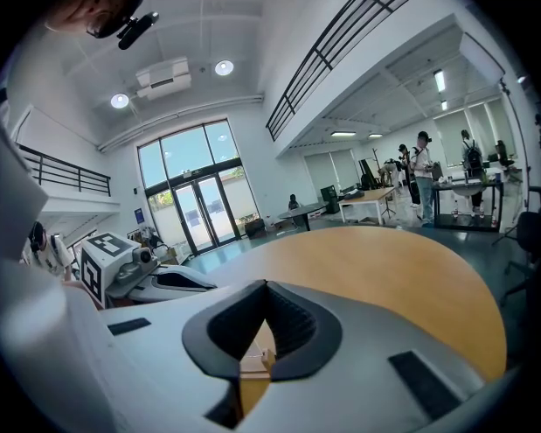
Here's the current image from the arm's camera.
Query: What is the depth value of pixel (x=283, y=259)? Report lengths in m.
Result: 0.55
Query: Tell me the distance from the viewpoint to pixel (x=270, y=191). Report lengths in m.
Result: 4.24
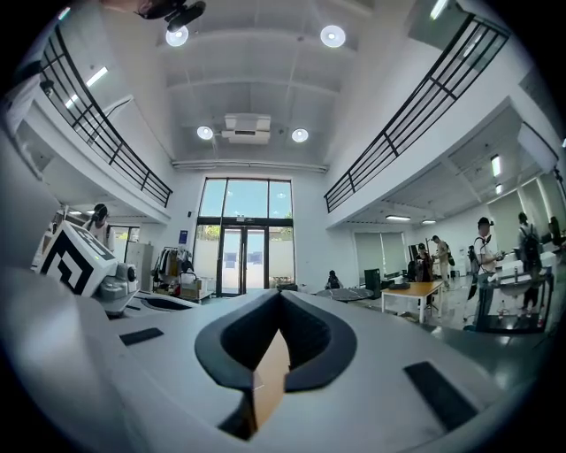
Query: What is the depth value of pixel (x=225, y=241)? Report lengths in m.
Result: 4.16
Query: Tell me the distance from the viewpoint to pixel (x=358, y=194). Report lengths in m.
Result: 2.78
